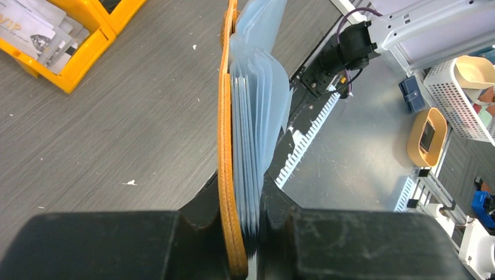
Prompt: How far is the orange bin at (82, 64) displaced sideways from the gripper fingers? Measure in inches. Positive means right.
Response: -9.5

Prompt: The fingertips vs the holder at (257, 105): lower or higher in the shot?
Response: lower

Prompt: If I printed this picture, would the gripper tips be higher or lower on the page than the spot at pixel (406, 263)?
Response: higher

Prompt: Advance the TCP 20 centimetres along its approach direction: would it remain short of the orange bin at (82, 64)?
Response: yep

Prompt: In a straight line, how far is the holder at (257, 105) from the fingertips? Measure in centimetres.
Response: 7.0

